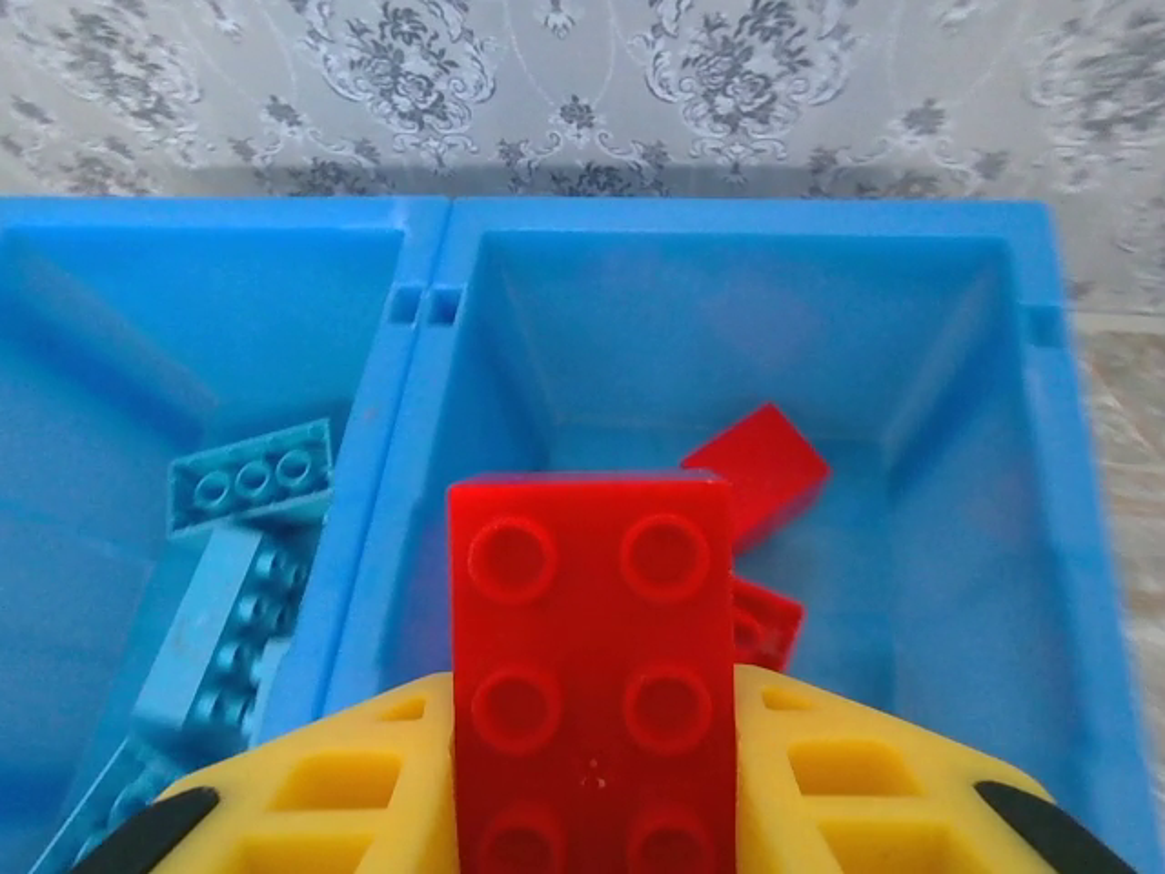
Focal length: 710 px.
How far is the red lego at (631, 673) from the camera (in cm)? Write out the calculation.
Real span: about 2.7 cm
Edge pixels: (454, 677), (733, 672)
Span in pixels = sqrt((733 - 454)^2 + (677 - 672)^2) = 279 px
Distance from the camera = focal length * real span / span in pixels = 710 * 2.7 / 279 = 6.9 cm
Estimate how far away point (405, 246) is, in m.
0.190
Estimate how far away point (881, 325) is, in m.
0.203
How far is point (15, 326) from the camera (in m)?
0.219
